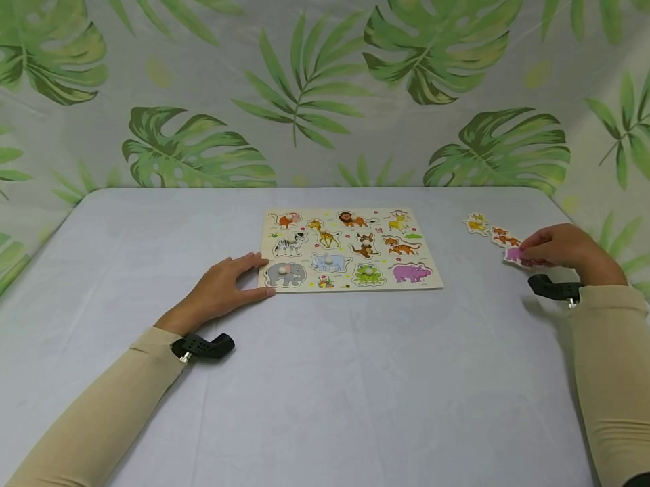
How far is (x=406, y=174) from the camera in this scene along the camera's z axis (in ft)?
2.345

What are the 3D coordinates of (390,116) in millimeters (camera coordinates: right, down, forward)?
(121, -259, 609)

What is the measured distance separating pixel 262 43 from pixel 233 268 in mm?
379

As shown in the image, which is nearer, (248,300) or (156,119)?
(248,300)

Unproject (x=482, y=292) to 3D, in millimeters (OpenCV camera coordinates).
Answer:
(249, 86, 527)

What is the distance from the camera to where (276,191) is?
0.721m

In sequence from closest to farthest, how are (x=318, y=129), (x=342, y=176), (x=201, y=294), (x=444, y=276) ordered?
(x=201, y=294) → (x=444, y=276) → (x=318, y=129) → (x=342, y=176)

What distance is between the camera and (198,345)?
400 mm

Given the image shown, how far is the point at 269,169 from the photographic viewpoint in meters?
0.689

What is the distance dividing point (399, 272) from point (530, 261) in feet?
0.722

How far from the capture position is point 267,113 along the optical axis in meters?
0.583

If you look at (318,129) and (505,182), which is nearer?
(318,129)

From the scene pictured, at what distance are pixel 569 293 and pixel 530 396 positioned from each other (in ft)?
0.511

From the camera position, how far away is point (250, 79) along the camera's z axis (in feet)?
1.755

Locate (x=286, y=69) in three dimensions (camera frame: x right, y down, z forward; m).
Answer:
(-0.061, -0.310, 0.525)

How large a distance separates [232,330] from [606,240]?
66.3 centimetres

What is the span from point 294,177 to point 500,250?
1.419 ft

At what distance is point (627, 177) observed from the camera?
0.565 m

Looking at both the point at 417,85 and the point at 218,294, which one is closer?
the point at 218,294

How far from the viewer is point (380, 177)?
2.372 ft

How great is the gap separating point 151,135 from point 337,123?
350 millimetres

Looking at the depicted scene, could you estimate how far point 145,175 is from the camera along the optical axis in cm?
68.5

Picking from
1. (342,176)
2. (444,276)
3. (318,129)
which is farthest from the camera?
(342,176)
